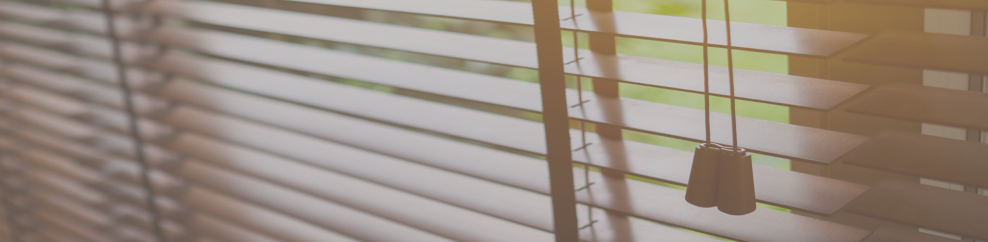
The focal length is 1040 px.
est. distance the hanging weight at (736, 183) to the point at (703, 191) (cm) = 2.6
camera depth of the hanging weight at (736, 183) (cm) = 71.2
the point at (880, 151) distance from viewpoint (cm) = 74.9
Euclidean distance the point at (954, 60) to the point at (906, 56) (cm) = 3.5
depth of the point at (703, 191) (cm) = 72.8
measured depth of the point at (954, 60) (cm) = 68.0
the point at (906, 56) depth (from camera) (cm) = 70.8
